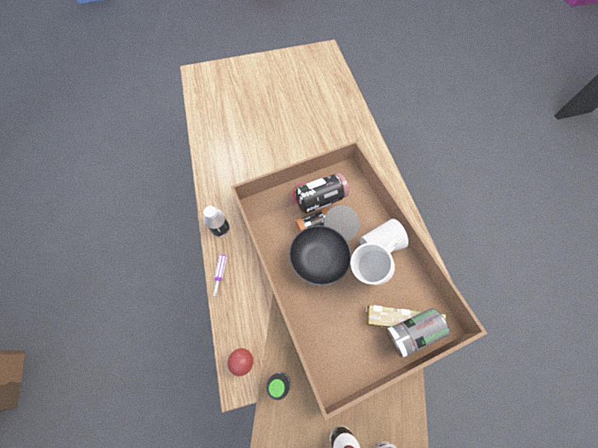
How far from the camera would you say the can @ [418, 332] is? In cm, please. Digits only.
61.6
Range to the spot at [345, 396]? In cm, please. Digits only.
64.8
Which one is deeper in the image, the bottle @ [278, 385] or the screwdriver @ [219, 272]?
screwdriver
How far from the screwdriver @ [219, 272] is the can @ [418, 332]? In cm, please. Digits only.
50.0
